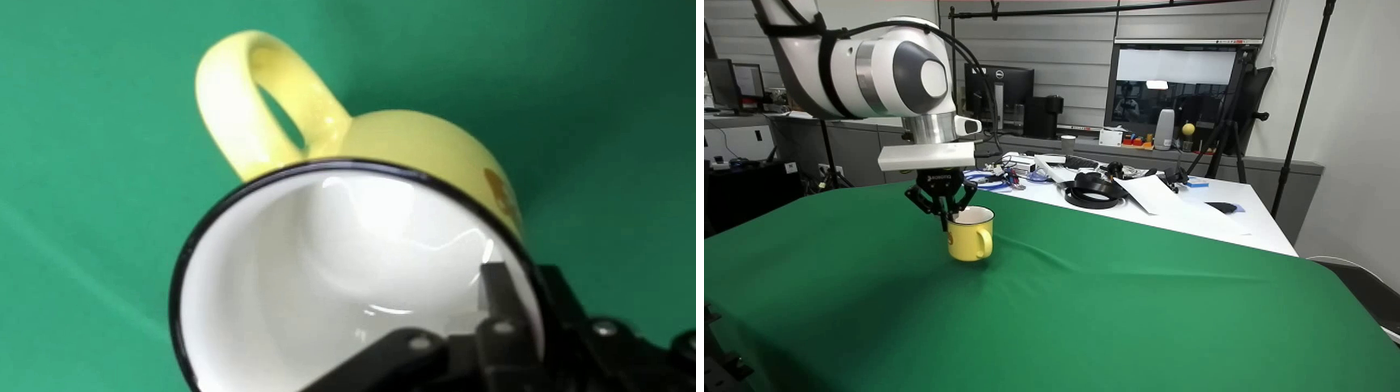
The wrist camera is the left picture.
What's the range from the camera to the spot at (439, 59)?
A. 0.23 m B. 0.13 m

A

what depth is the mug @ (333, 258) at
A. 0.20 m B. 0.37 m

A

What depth does the camera see the spot at (245, 252) at?
A. 0.17 m B. 0.24 m

A

